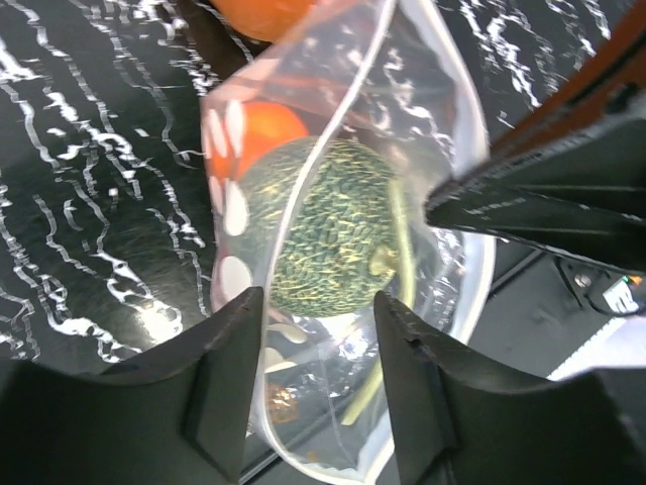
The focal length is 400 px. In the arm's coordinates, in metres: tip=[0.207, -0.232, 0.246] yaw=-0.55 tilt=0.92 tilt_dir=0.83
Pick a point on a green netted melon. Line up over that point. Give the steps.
Green netted melon: pixel (339, 250)
Where the gripper would land: (289, 284)
Offset right in the picture ≈ 0.027 m
Offset up in the picture ≈ 0.019 m
Picture right, in the arm's axes = (cos(yaw), sin(yaw)) = (cos(-0.55), sin(-0.55)) = (0.853, -0.523)
Picture up, in the arm's axes = (-sin(yaw), cos(yaw)) = (0.523, 0.853)
Move = offset right × picture right + offset up × picture up = 0.027 × (0.853, -0.523) + 0.019 × (0.523, 0.853) = (0.033, 0.002) m
Goal = tip + move = (0.207, -0.232) + (0.033, 0.002) = (0.240, -0.230) m
Length of the move = √(0.033² + 0.002²) = 0.033 m
Lined up before moving (within 0.02 m)? 0.033 ≥ 0.02, so no
